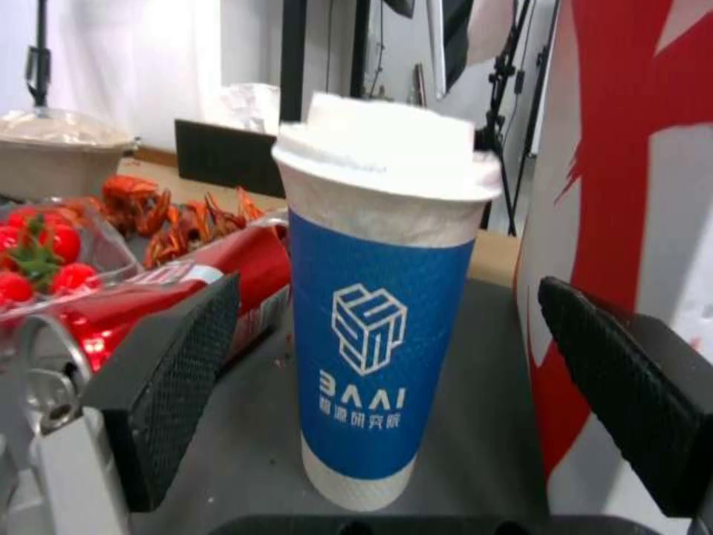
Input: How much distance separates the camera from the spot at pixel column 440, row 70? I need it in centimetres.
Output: 109.1 centimeters
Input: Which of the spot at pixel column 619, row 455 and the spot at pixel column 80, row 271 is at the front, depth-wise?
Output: the spot at pixel column 619, row 455
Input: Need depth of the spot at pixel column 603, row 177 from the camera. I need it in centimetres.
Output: 14.4 centimeters
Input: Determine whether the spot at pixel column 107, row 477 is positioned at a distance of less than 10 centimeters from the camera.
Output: yep
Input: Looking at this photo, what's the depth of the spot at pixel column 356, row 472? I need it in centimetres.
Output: 14.8 centimeters
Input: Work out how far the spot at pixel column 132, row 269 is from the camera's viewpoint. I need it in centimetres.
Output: 24.3 centimeters
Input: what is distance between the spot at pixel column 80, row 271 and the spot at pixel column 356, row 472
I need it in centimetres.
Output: 21.0 centimeters
